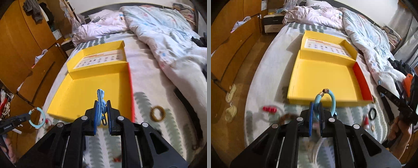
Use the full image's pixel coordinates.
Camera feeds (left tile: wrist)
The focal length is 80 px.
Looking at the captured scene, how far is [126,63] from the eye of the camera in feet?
1.073

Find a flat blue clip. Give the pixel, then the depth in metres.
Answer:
(101, 102), 0.115 metres

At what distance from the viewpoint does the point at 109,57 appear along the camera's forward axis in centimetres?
41.7

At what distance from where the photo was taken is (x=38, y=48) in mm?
900

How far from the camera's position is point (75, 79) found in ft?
1.484

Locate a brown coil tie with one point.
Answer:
(157, 113)

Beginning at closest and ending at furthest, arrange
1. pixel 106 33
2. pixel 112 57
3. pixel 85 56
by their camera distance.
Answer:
pixel 112 57 → pixel 85 56 → pixel 106 33

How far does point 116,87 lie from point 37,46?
1.390 meters

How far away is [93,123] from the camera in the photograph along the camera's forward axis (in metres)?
0.075

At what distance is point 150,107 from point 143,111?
0.030 meters

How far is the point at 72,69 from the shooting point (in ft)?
1.428

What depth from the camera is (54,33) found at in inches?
50.04

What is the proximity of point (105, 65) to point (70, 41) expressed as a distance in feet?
4.432

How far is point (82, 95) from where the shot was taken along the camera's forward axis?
34.3 cm

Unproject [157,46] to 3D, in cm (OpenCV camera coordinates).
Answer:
(29.2, -19.2, 31.7)

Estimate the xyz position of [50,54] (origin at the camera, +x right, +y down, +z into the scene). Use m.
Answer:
(-0.810, -0.442, 1.000)

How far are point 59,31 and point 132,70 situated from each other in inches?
76.04

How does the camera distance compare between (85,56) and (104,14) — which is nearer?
(85,56)

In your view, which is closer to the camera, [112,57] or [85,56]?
[112,57]
